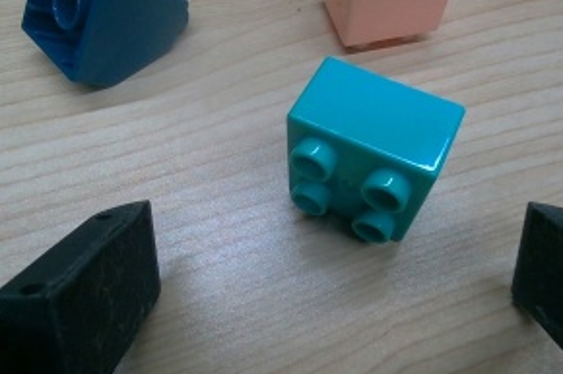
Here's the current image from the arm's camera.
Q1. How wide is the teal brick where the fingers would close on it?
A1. 3.1 centimetres.

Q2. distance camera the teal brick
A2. 8.1 centimetres.

